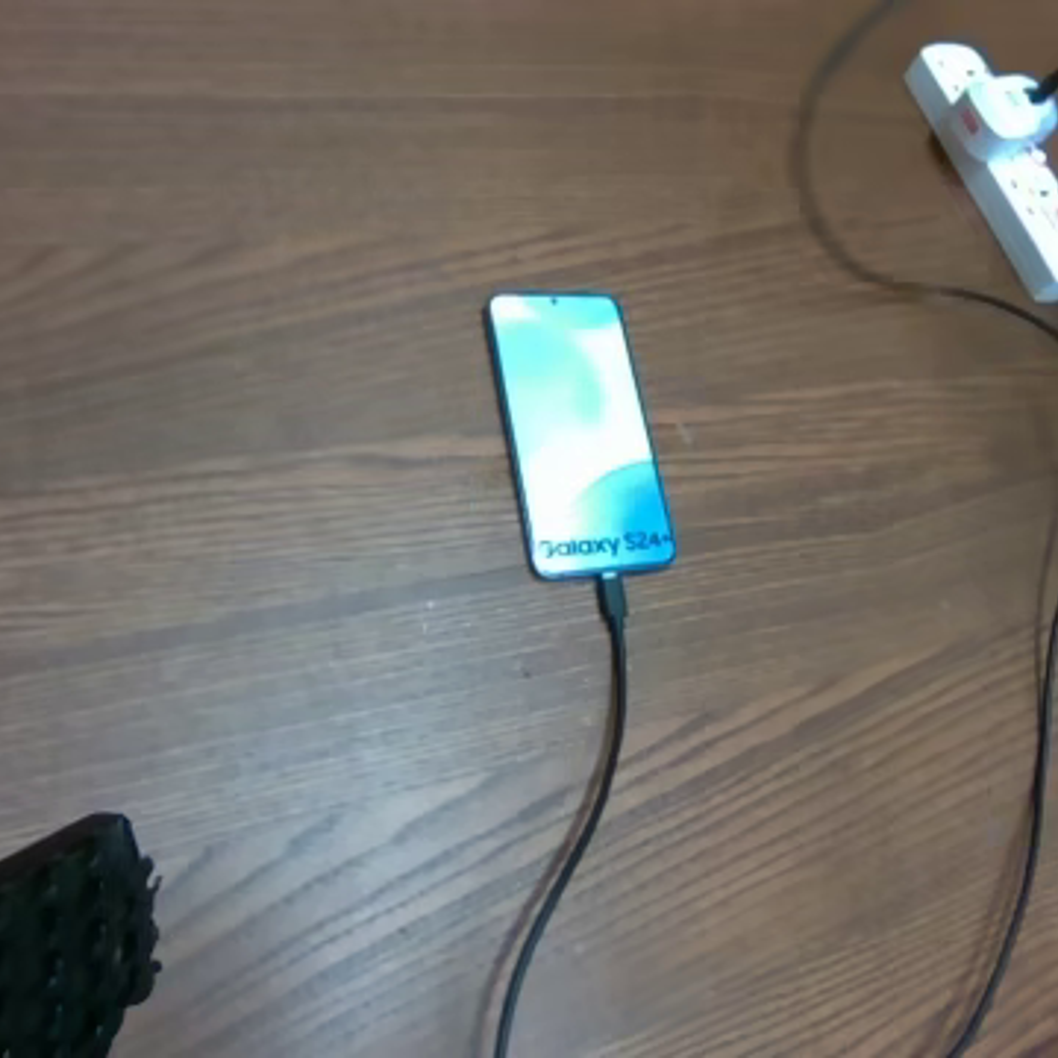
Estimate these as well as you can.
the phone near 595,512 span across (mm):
75
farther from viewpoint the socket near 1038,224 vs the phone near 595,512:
socket
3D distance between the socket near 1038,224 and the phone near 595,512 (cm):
40.2
